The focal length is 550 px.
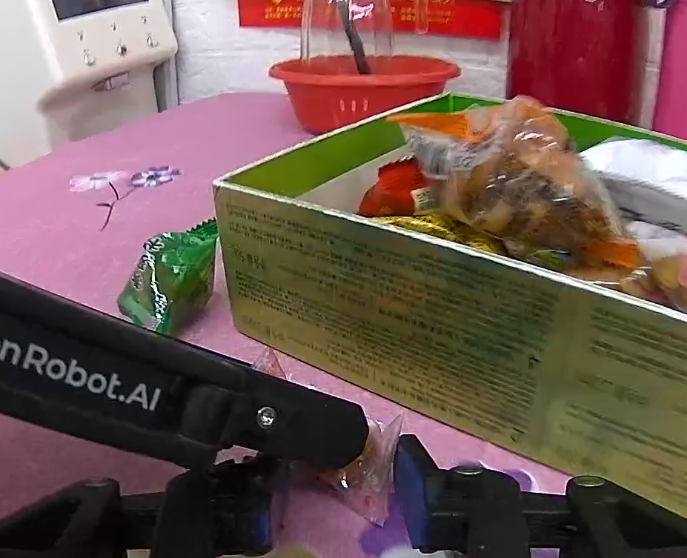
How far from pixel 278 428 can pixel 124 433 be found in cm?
3.2

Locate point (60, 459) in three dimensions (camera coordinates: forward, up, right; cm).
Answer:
(17.2, -6.3, -10.2)

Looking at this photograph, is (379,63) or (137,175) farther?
(379,63)

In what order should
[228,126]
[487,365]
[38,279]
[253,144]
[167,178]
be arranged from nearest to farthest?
1. [487,365]
2. [38,279]
3. [167,178]
4. [253,144]
5. [228,126]

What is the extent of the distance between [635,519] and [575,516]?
1.0 centimetres

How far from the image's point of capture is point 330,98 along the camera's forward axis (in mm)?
465

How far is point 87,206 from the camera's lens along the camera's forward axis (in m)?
0.384

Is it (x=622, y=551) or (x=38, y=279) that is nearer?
(x=622, y=551)

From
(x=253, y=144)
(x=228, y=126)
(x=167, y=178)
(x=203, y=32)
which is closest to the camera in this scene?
(x=167, y=178)

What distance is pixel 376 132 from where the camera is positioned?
285 millimetres

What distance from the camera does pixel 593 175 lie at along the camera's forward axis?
16.7 centimetres

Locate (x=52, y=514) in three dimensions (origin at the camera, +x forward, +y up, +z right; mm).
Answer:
(73, -37, -46)

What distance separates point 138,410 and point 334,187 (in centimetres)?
20.4

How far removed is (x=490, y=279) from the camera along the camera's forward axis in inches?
5.81

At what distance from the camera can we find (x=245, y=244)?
0.207 m

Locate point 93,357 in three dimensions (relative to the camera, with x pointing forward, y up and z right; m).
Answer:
(0.070, -0.010, -0.034)

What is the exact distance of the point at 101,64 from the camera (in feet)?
2.061

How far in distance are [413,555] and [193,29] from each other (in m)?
0.778

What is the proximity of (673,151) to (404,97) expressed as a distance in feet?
0.939

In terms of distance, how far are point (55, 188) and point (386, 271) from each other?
0.375 metres

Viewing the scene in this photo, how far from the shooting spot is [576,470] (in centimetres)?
15.8

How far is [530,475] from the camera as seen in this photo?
0.163 meters

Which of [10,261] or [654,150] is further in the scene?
[10,261]
